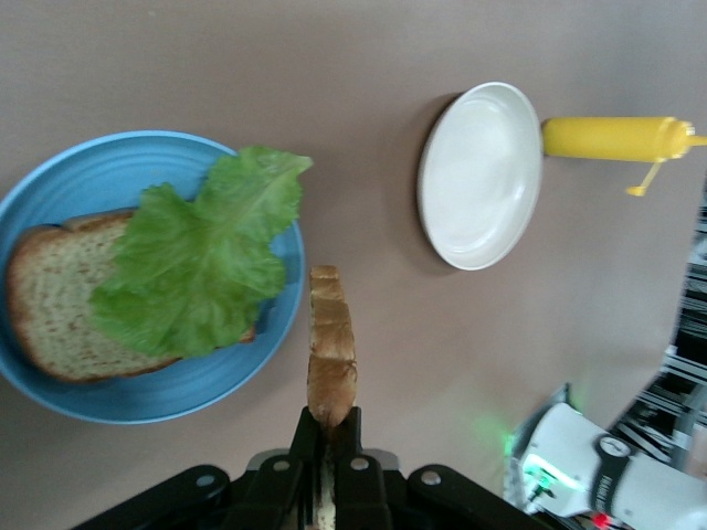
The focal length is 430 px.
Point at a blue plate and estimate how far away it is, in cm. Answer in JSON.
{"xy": [66, 188], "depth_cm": 24.7}
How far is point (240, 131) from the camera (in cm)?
31.1
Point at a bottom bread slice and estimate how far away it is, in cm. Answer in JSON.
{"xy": [54, 298], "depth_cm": 25.0}
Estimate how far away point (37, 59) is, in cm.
23.3
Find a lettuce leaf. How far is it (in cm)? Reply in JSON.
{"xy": [198, 258], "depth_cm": 28.5}
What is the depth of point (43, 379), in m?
0.262
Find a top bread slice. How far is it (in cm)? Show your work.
Position in the image: (331, 348)
Edges: (310, 350), (355, 350)
Size in the image = 355 - 310 = 45 px
Actual size ≈ 1.6 cm
Depth = focal length * actual size / size in the image = 430 * 1.6 / 45 = 15.3 cm
